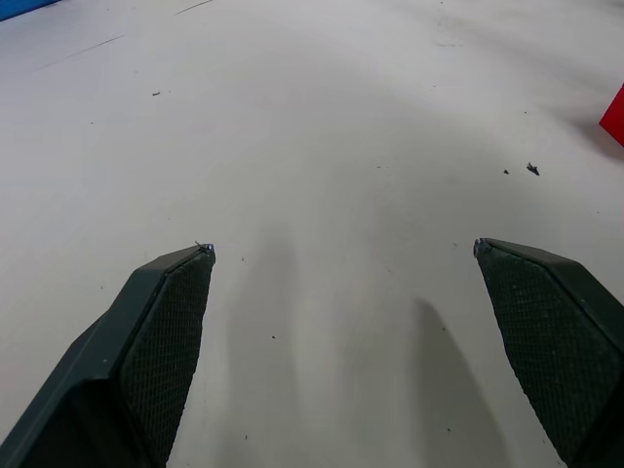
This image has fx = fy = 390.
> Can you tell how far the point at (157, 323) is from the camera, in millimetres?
67
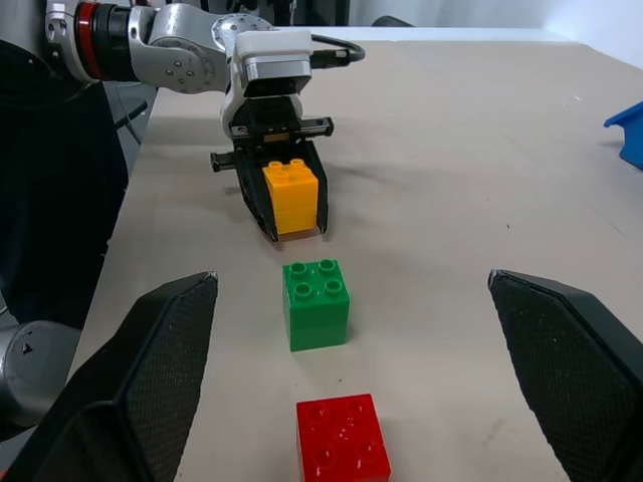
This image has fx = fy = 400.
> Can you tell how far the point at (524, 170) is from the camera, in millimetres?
378
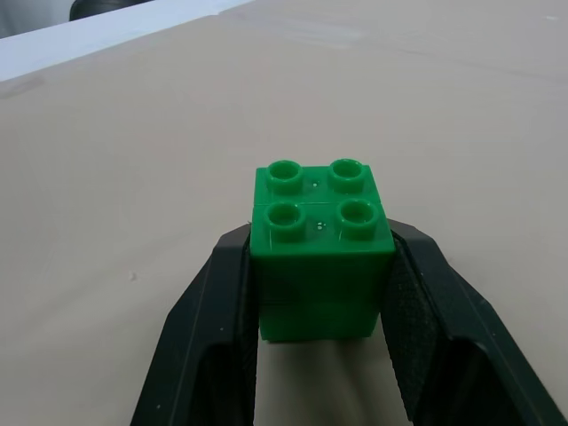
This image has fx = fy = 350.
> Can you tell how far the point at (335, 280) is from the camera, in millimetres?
80
